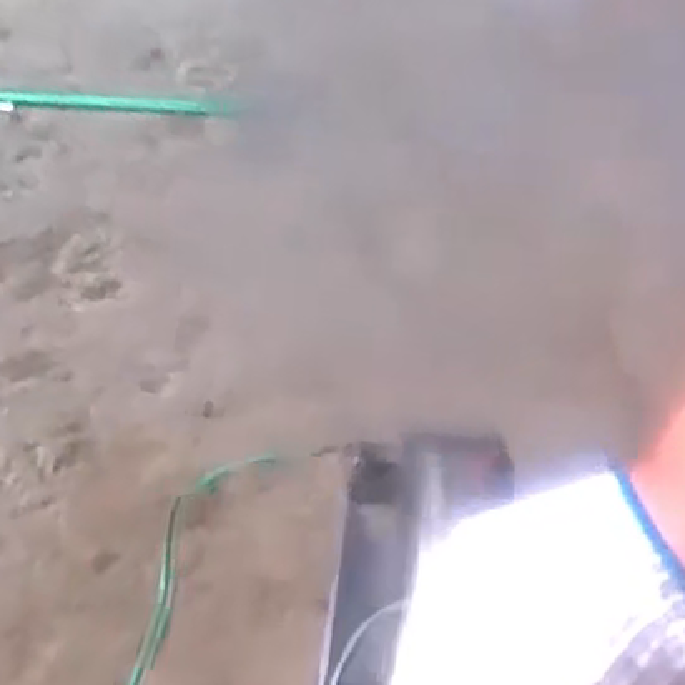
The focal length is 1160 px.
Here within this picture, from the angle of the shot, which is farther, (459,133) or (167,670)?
(459,133)

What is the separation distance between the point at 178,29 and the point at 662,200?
14.46 inches

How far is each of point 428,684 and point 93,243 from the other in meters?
0.439

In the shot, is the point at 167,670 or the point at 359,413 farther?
the point at 359,413

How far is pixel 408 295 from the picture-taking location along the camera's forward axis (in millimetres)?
643

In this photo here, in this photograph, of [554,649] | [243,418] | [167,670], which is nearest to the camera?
[554,649]

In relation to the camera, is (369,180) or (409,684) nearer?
(409,684)

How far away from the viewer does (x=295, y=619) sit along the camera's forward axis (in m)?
0.526

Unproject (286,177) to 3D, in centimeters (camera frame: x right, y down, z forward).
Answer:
(-3.3, -10.1, 70.3)

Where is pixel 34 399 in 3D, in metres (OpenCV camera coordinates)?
(-0.159, 0.029, 0.609)

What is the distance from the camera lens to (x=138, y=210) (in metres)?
0.695

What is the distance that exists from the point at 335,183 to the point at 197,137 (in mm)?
104

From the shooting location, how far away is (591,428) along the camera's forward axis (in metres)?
0.590

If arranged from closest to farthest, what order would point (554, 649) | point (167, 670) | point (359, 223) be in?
point (554, 649) → point (167, 670) → point (359, 223)

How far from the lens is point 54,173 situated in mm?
722

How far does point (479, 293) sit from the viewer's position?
640mm

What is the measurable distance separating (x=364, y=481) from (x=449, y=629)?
5.80 inches

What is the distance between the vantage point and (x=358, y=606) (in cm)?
43.5

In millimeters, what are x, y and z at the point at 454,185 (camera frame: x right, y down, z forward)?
(68, -95, 693)

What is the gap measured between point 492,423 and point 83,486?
8.17 inches

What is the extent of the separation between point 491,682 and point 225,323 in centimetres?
36.1

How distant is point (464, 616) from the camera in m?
0.313

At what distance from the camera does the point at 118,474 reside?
0.586m
